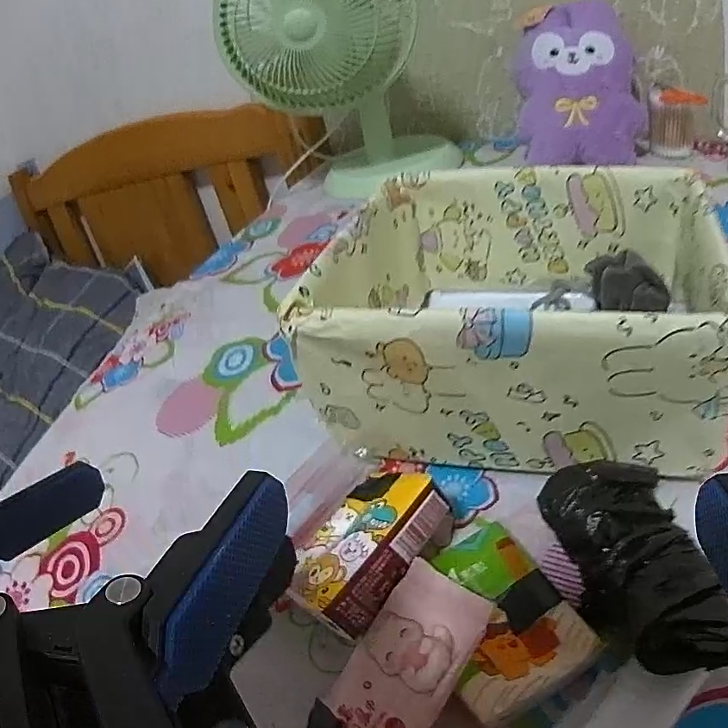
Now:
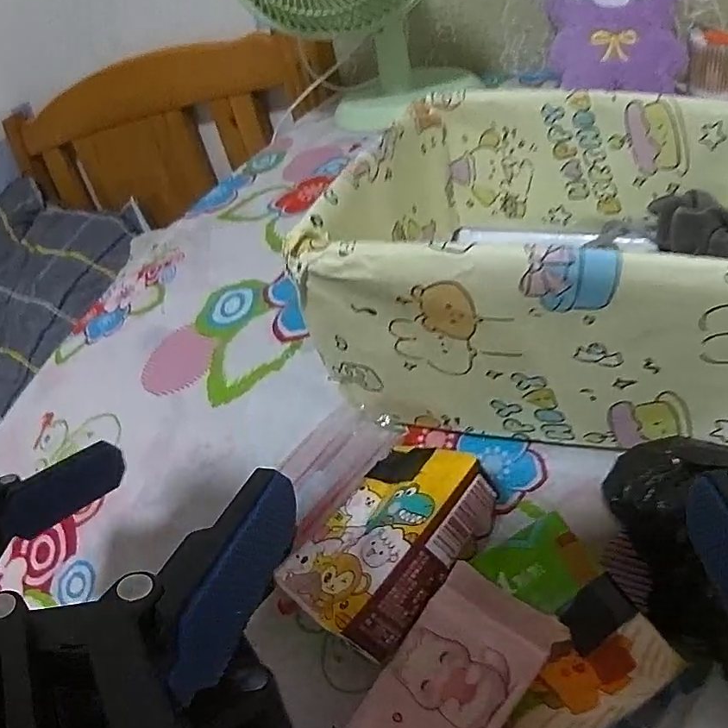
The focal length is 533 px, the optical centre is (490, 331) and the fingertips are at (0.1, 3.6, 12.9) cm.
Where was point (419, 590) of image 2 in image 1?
[385, 581]
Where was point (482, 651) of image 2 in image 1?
[433, 627]
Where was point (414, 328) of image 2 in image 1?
[381, 376]
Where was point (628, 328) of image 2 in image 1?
[545, 370]
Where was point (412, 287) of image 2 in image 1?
[376, 344]
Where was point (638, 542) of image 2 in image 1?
[567, 546]
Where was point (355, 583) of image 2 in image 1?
[334, 574]
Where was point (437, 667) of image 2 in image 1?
[398, 641]
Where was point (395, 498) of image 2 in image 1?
[368, 511]
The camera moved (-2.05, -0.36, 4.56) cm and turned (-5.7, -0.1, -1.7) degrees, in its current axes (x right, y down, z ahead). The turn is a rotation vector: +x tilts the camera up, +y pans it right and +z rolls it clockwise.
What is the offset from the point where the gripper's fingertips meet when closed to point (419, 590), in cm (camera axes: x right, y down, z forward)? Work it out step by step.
In image 1: (385, 581)
Lens distortion: large, but it has little effect on this depth
Corrected for the turn = (385, 581) rotated by (5.7, 0.1, 1.7) degrees = (384, 516)
Parallax in y = 516 - 590 = -74 px
Pixels from centre = 516 - 331 = 185 px
Depth = (focal length * move down - pixels from centre * move ahead) / parallax = (533 * (-0.36) - 185 * 4.56) / (-74) = (-191.88 - 843.6) / (-74) = -1035.48 / (-74) = 14.0 cm
Right of the camera ~ -2.1 cm
Down from the camera ~ 7.4 cm
Offset = (right, down, depth) - fingertips = (-2.1, 7.4, 14.0) - (0.1, 3.6, 12.9) = (-2.2, 3.8, 1.1) cm
Would the fingertips close on that exact spot? no
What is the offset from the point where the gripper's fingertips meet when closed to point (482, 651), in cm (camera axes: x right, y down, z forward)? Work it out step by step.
In image 1: (433, 627)
Lens distortion: large, but it has little effect on this depth
Corrected for the turn = (433, 627) rotated by (5.7, 0.1, 1.7) degrees = (429, 559)
Parallax in y = 559 - 651 = -92 px
Pixels from centre = 559 - 331 = 228 px
Depth = (focal length * move down - pixels from centre * move ahead) / parallax = (533 * (-0.36) - 228 * 4.56) / (-92) = (-191.88 - 1039.68) / (-92) = -1231.56 / (-92) = 13.4 cm
Right of the camera ~ -0.2 cm
Down from the camera ~ 9.3 cm
Offset = (right, down, depth) - fingertips = (-0.2, 9.3, 13.4) - (0.1, 3.6, 12.9) = (-0.3, 5.7, 0.5) cm
Would the fingertips close on that exact spot? no
